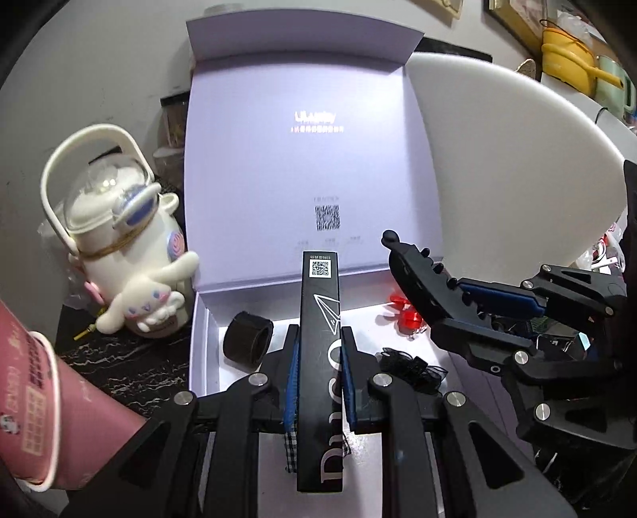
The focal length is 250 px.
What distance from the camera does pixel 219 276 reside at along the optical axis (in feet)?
0.58

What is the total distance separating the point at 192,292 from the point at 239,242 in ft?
0.19

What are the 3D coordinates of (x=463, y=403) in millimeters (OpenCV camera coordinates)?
(48, 44, 61)

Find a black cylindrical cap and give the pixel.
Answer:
(249, 339)

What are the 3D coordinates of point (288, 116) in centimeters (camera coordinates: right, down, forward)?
(-2.4, -12.8, 17.5)

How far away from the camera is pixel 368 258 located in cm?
19.8

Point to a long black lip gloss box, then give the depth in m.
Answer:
[321, 359], 0.099 m

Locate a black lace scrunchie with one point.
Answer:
[414, 365]

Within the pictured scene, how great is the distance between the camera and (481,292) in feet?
0.38

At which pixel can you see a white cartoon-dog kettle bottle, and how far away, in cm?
(124, 247), 12.5 cm

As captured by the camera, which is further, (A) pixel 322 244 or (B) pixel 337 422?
(A) pixel 322 244

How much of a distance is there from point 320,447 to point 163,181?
35.4 centimetres

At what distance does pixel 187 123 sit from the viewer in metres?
0.16

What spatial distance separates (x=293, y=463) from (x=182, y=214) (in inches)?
8.07

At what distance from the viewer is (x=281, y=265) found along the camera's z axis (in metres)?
0.18

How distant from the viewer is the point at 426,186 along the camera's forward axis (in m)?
0.20

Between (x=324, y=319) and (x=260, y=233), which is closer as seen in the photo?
(x=324, y=319)

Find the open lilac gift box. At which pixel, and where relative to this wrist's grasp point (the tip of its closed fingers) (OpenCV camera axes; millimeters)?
[303, 159], offset (-11, -122, 50)

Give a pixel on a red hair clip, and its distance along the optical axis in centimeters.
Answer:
(406, 315), 21.8 centimeters

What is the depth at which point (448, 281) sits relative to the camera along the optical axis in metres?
0.12

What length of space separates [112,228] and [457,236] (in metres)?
0.28

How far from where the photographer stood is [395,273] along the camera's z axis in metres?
0.13

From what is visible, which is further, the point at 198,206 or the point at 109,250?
the point at 198,206
